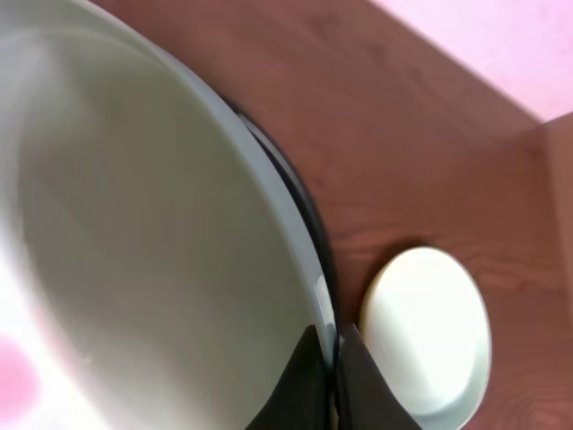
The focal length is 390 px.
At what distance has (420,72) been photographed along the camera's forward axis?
0.529 meters

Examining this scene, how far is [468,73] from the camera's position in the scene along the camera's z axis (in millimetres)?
604

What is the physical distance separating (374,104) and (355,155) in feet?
0.274

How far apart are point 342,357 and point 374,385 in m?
0.011

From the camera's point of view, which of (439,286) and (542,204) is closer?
(439,286)

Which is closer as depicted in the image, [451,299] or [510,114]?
[451,299]

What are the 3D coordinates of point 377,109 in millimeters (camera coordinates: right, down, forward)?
(111, -128, 461)

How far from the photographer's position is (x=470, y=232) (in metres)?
0.508

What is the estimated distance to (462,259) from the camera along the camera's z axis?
48.4 centimetres

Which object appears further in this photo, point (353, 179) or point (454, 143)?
point (454, 143)

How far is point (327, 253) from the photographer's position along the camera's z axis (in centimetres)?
35.4

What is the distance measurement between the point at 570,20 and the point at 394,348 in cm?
50.4

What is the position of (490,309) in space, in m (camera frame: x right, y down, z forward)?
(0.270, 0.126, 0.490)

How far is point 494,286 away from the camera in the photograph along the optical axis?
1.666 feet

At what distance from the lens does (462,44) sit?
0.559 meters

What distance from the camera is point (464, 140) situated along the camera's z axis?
551 mm

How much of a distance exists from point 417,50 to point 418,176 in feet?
0.651

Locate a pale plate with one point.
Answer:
[121, 239]
